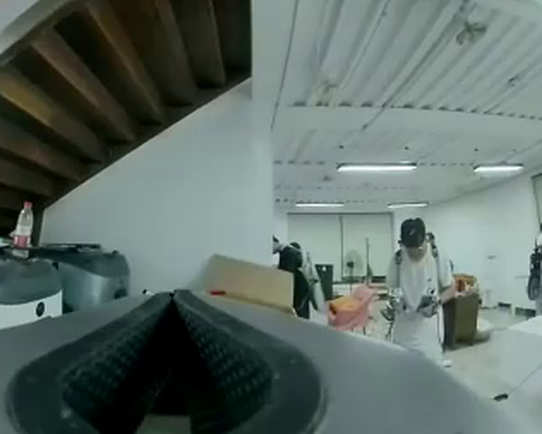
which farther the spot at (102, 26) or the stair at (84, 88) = the stair at (84, 88)
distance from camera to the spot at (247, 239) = 1.90 m
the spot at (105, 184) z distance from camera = 1.67 m
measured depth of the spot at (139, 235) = 1.71 m
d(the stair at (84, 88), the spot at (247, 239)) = 1.44 m
